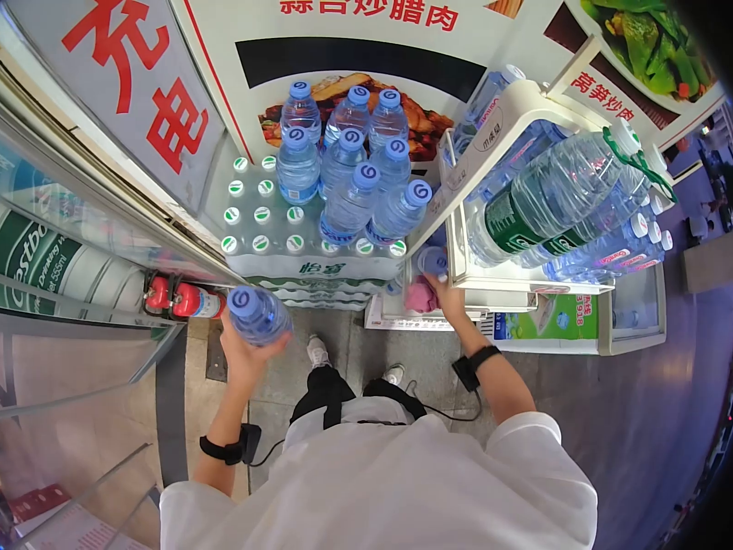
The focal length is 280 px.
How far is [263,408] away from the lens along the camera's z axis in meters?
1.29

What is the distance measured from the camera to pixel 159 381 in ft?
4.02

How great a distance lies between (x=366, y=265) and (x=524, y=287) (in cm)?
31.2

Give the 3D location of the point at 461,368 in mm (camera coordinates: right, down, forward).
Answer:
(181, 172, 485)

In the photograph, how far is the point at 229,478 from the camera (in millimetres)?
304

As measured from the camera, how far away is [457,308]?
535 millimetres

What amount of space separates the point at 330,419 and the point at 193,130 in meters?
0.53

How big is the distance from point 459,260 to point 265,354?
1.071 feet

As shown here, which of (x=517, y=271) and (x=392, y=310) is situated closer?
(x=517, y=271)

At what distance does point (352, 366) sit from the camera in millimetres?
1410

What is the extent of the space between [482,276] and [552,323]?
646 millimetres

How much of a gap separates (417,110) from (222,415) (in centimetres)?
57.6

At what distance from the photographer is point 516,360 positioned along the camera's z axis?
1.57 metres

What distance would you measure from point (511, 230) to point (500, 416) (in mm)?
291

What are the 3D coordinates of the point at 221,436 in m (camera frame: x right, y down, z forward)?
(-0.199, 0.233, 0.314)

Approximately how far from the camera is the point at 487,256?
0.46m

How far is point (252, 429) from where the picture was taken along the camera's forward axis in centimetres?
38.0

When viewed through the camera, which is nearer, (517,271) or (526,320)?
(517,271)

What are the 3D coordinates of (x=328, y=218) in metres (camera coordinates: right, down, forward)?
(-0.060, -0.089, 0.438)

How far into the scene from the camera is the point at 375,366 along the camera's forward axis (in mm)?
1423
